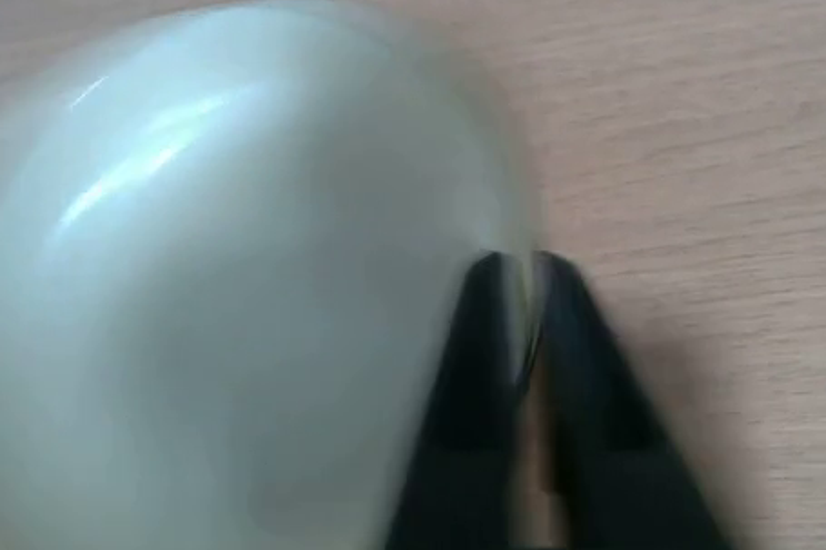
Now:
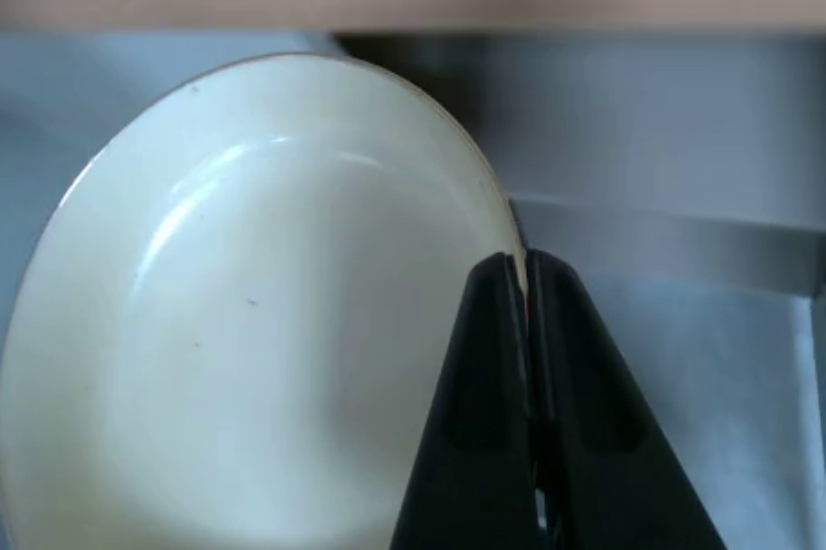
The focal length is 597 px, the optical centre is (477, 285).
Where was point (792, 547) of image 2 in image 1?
out of view
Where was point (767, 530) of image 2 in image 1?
out of view
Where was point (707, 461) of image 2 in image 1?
out of view
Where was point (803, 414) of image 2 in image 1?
out of view
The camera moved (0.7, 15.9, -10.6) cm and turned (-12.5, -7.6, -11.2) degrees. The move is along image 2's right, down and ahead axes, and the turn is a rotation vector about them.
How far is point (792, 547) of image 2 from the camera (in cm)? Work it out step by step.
Match in image 1: out of view, so can't triangulate
Depth ≈ 79.7 cm
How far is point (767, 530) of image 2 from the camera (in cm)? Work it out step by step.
Match in image 1: out of view, so can't triangulate
Depth ≈ 81.0 cm
